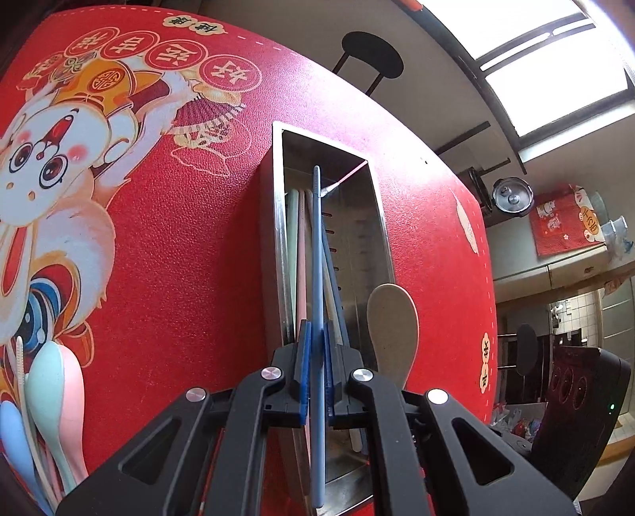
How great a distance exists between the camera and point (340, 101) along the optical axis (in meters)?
0.282

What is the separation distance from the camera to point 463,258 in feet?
1.198

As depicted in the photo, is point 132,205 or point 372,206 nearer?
point 132,205

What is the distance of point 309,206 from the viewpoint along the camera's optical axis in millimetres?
197

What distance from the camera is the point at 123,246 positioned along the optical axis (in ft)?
0.377

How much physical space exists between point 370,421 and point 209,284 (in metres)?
0.119

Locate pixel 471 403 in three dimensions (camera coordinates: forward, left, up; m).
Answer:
(0.294, -0.257, -0.229)

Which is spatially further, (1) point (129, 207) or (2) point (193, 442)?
(1) point (129, 207)

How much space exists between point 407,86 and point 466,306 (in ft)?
3.385

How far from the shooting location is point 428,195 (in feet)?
1.122

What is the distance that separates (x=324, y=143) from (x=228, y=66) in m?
0.164

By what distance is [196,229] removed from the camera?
0.475 ft

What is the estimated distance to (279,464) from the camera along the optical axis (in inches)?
5.09

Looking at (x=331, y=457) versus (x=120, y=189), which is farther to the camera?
(x=331, y=457)

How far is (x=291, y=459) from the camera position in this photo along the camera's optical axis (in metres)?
0.114

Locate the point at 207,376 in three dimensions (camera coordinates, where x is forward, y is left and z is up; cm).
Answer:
(12.6, 6.5, -6.7)

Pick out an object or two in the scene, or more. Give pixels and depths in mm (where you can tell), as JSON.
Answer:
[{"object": "light blue chopstick", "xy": [316, 254], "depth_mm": 143}, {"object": "red mat", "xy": [166, 246], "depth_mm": 131}, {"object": "stool", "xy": [371, 52]}, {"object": "steel utensil tray", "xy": [381, 222], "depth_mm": 185}]

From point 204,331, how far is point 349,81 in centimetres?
114.9
